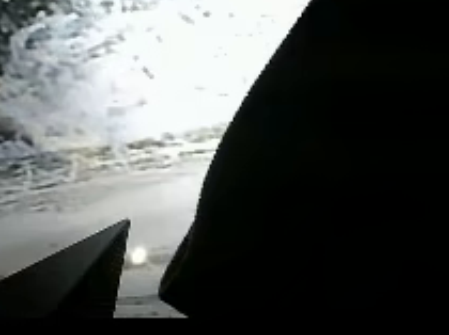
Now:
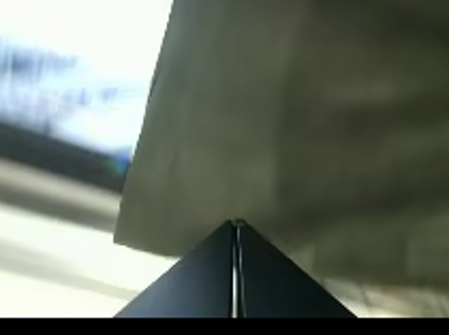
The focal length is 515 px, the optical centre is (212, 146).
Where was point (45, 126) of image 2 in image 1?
out of view
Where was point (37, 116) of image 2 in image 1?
out of view
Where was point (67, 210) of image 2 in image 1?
out of view
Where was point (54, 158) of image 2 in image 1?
out of view
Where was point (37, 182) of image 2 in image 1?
out of view
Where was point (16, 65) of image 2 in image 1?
out of view
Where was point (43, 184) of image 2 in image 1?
out of view
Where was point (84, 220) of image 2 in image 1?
out of view
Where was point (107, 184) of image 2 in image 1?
out of view
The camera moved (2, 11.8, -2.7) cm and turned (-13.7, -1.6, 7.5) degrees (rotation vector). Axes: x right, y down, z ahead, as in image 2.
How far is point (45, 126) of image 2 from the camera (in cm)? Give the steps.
In image 1: out of view, so can't triangulate
Estimated depth ≈ 31.1 cm
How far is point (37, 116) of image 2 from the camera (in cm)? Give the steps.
In image 1: out of view, so can't triangulate
Estimated depth ≈ 30.7 cm
